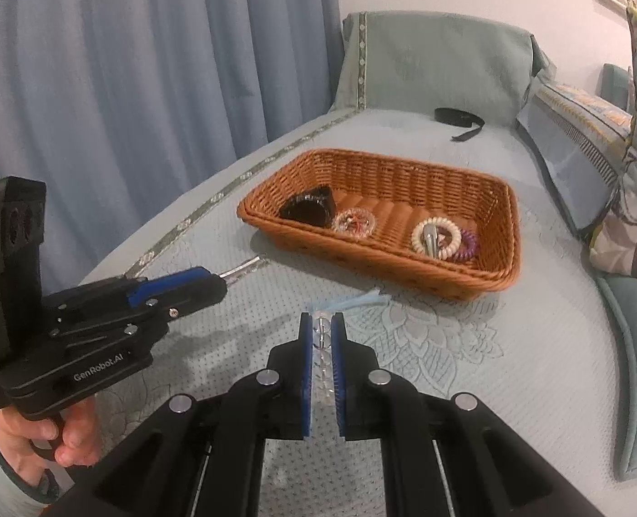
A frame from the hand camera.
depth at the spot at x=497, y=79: 71.0 centimeters.
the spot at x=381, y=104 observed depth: 96.7 centimeters.
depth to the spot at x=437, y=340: 21.9 centimeters.
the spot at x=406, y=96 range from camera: 91.0 centimeters.
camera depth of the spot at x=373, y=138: 63.0 centimeters.
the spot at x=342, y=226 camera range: 31.0 centimeters.
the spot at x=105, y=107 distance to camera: 38.2 centimeters.
